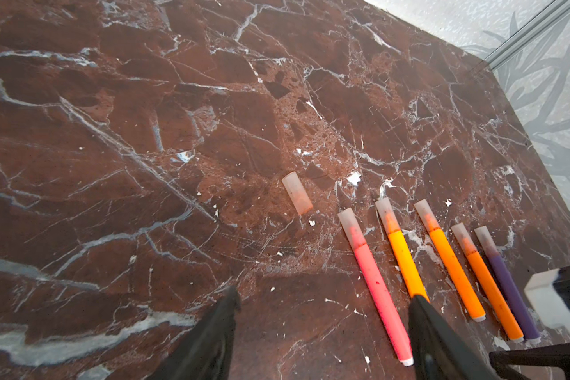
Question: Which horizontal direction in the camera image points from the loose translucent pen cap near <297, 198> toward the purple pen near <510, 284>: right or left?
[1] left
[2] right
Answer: [2]

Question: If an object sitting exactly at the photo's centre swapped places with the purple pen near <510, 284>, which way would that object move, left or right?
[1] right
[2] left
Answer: [1]

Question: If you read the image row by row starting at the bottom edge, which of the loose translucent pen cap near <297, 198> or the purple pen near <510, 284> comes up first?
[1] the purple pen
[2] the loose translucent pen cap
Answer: [1]

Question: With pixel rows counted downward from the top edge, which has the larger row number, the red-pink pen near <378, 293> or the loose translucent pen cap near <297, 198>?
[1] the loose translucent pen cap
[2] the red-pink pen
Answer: [2]

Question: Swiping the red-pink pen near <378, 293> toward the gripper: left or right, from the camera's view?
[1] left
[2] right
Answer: [1]

